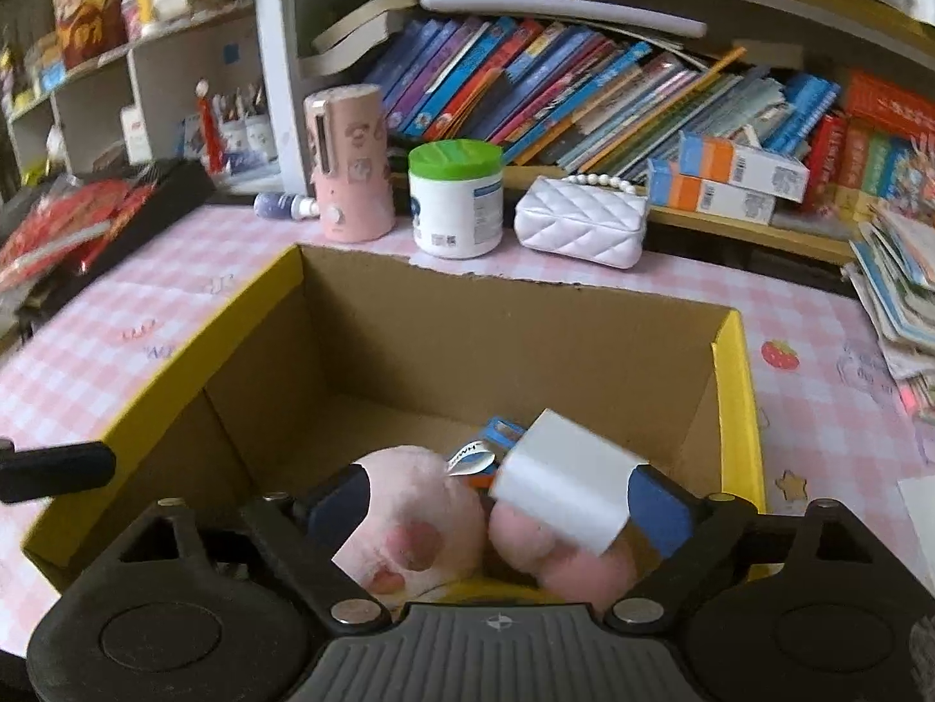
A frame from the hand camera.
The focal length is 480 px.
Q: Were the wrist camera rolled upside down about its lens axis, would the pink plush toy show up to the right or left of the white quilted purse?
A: right
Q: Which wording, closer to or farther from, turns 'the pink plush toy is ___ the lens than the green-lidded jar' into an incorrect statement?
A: farther from
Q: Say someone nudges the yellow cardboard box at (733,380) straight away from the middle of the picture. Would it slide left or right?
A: right
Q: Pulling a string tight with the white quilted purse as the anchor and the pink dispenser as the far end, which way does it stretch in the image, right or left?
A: left
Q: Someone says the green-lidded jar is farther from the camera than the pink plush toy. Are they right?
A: yes
